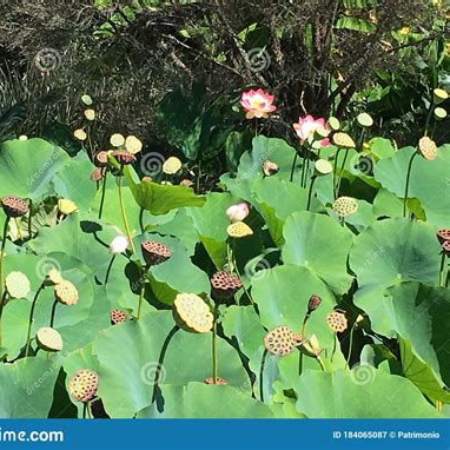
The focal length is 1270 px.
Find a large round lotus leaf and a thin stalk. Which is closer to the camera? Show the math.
Large round lotus leaf: pixel (143, 358), depth ≈ 356.4 cm
Thin stalk: pixel (124, 213), depth ≈ 443.9 cm
Depths: 356.4 < 443.9
Closer to the camera: large round lotus leaf
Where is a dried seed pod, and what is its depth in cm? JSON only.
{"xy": [192, 313], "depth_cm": 330.9}
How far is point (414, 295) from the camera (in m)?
3.87
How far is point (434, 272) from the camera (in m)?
4.22
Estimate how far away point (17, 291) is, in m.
3.52
